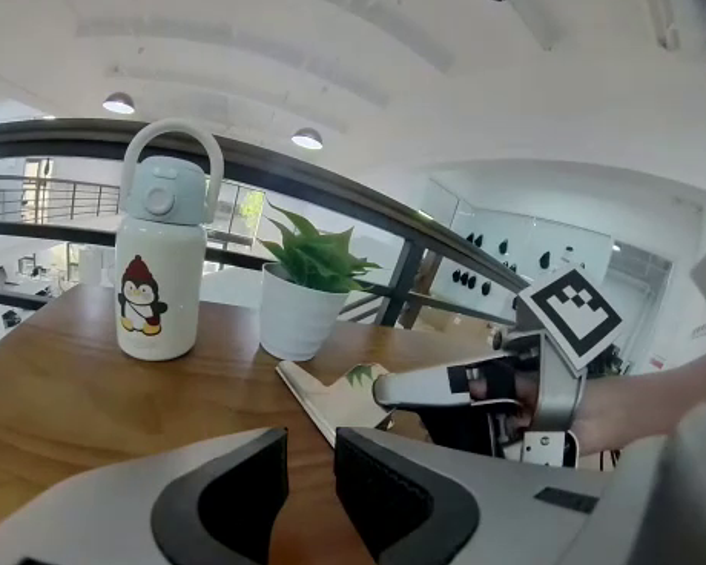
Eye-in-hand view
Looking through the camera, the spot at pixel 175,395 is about fourteen centimetres away.
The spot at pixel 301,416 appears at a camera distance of eighteen centimetres.
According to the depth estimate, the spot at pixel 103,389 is eleven centimetres from the camera.
